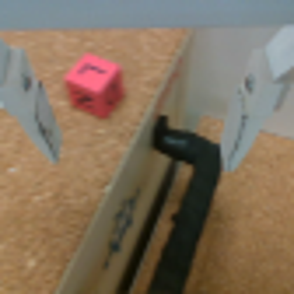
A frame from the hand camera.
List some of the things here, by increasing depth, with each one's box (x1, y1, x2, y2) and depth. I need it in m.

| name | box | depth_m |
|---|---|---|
| pink cube | [66, 52, 122, 119] | 0.293 |
| black curved handle | [147, 116, 220, 294] | 0.374 |

